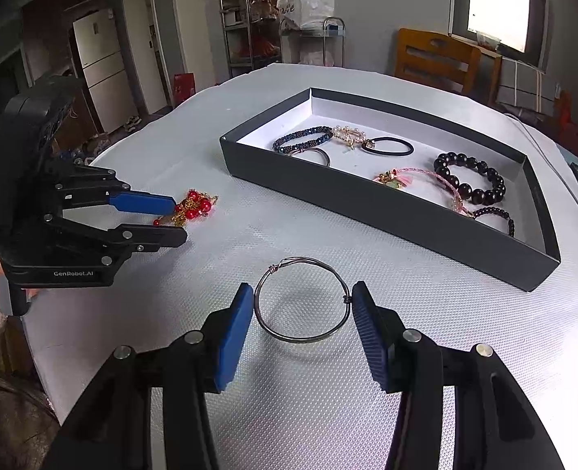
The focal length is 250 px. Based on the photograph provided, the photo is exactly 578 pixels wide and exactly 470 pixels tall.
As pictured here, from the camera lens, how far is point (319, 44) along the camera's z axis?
0.98 meters

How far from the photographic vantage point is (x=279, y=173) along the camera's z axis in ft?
0.64

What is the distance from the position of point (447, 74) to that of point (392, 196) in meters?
1.17

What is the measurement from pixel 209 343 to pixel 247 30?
8.978 ft

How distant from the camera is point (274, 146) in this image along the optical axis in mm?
255

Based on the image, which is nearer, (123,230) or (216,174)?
(123,230)

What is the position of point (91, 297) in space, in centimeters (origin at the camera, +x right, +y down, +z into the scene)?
(-16.3, 5.3, 15.4)

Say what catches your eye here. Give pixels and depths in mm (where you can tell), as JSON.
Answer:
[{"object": "wire bangle", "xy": [302, 299]}, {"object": "tray", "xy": [385, 206], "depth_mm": 159}]

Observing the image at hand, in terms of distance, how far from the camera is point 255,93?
414 millimetres

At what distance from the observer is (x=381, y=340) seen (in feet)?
0.25

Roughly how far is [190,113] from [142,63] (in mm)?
3093

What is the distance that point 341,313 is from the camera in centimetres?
14.0

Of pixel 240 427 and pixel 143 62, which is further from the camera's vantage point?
pixel 143 62

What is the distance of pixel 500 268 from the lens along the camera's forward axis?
131 mm

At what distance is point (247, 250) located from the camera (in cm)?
17.6

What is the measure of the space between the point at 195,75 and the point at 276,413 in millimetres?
2568

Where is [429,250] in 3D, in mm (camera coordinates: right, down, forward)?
(103, 12, 163)

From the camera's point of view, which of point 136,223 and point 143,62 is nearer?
point 136,223
